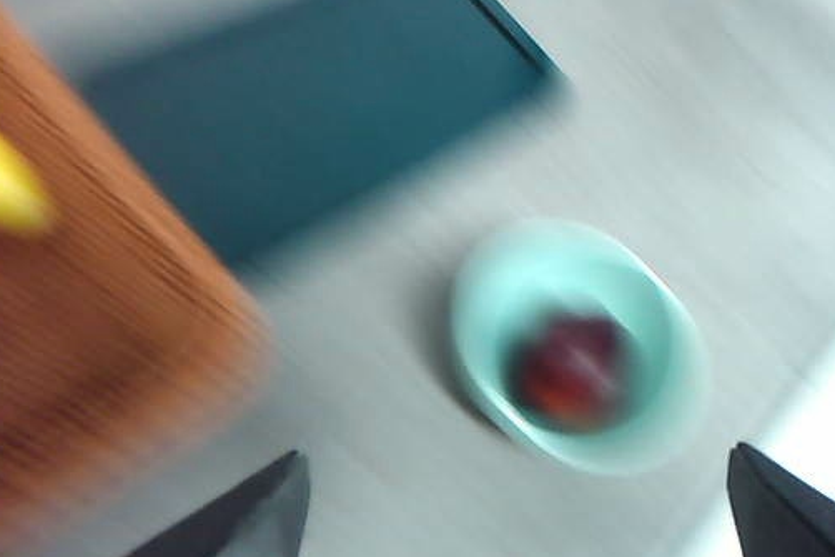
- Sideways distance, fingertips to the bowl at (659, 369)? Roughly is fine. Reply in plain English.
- Close to 0.07 meters right.
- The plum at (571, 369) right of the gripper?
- yep
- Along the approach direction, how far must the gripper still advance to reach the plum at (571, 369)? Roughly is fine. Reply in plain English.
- 0.22 meters along the approach axis.
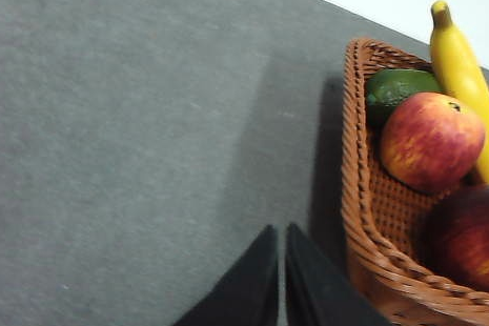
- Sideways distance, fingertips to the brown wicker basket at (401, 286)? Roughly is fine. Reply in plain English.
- Close to 0.05 meters right.
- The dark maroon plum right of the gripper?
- yep
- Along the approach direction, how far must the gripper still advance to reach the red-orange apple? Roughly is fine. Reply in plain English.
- 0.20 meters along the approach axis.
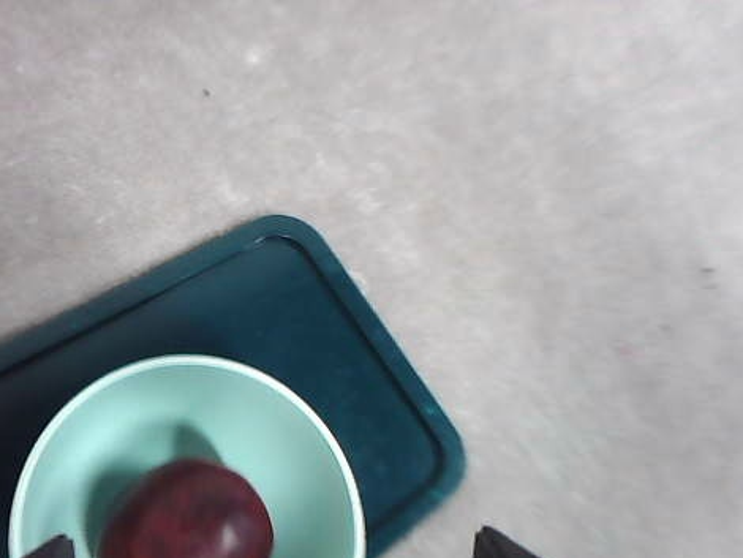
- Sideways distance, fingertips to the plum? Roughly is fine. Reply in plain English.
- Close to 0.03 meters left.
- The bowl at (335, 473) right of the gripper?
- yep
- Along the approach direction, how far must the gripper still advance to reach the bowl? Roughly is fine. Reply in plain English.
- 0.14 meters along the approach axis.
